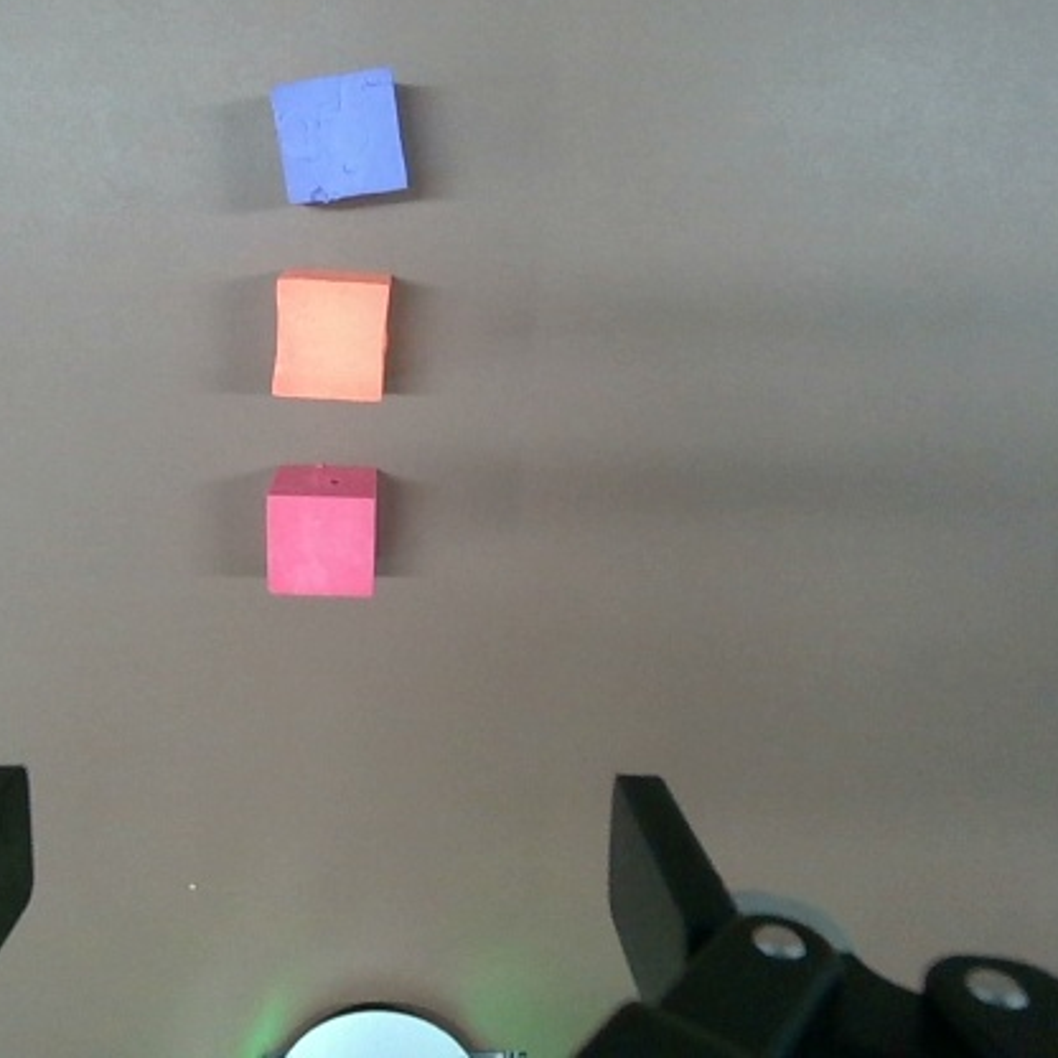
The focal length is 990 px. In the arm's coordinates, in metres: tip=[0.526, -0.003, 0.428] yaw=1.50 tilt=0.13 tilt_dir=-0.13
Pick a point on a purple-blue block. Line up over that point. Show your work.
Purple-blue block: at (339, 118)
Spot straight below the gripper: (372, 403)
Error right in the picture: about -0.012 m
Error up in the picture: about 0.156 m
Picture right, in the arm's axes = (cos(yaw), sin(yaw)) = (cos(1.50), sin(1.50)) = (0.071, 0.997)
Picture up, in the arm's axes = (-sin(yaw), cos(yaw)) = (-0.997, 0.071)
Move = error right * picture right + error up * picture up = -0.012 * (0.071, 0.997) + 0.156 * (-0.997, 0.071) = (-0.156, -0.001) m
New position = tip + move = (0.526, -0.003) + (-0.156, -0.001) = (0.370, -0.004) m
Length of the move = sqrt((-0.156)^2 + (-0.001)^2) = 0.156 m
Already lined up (within 0.02 m)? 0.156 >= 0.02, so no
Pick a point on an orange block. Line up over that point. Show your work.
Orange block: at (334, 309)
Spot straight below the gripper: (372, 403)
Error right in the picture: about -0.017 m
Error up in the picture: about 0.060 m
Picture right, in the arm's axes = (cos(yaw), sin(yaw)) = (cos(1.50), sin(1.50)) = (0.071, 0.997)
Picture up, in the arm's axes = (-sin(yaw), cos(yaw)) = (-0.997, 0.071)
Move = error right * picture right + error up * picture up = -0.017 * (0.071, 0.997) + 0.060 * (-0.997, 0.071) = (-0.061, -0.013) m
New position = tip + move = (0.526, -0.003) + (-0.061, -0.013) = (0.465, -0.016) m
Length of the move = sqrt((-0.061)^2 + (-0.013)^2) = 0.062 m
Already lined up (within 0.02 m)? 0.062 >= 0.02, so no
